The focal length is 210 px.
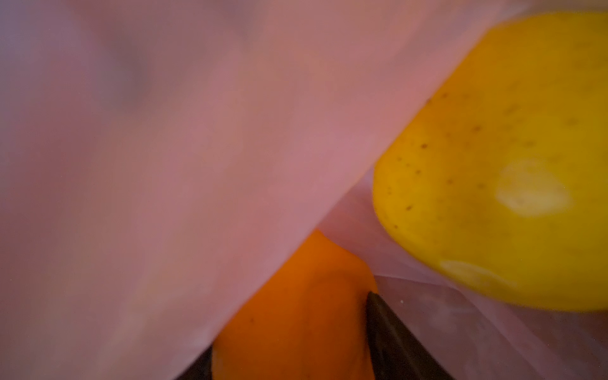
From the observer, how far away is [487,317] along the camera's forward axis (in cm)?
9.1

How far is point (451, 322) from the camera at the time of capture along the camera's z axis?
0.097m

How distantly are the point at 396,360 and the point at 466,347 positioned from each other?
1.98 inches

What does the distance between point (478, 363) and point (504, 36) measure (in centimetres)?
11.4

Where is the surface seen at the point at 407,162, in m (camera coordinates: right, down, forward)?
(0.033, -0.006, 0.064)

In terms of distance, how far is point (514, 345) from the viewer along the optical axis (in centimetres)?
8.6

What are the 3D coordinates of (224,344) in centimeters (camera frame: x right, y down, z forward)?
(-2.3, 4.8, 6.9)

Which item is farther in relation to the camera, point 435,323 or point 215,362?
point 435,323

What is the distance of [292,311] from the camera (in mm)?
70

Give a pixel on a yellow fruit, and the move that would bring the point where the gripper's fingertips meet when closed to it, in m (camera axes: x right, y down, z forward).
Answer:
(493, 165), offset (0.048, -0.055, -0.044)

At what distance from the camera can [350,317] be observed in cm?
8.0

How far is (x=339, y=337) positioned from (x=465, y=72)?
0.086m

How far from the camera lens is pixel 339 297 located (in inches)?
3.16

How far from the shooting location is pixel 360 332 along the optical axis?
0.082 meters

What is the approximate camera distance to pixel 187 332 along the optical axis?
4.83 inches

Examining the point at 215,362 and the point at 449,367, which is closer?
the point at 215,362

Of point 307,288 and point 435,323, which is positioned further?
point 435,323

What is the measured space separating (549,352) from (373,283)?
6.6cm
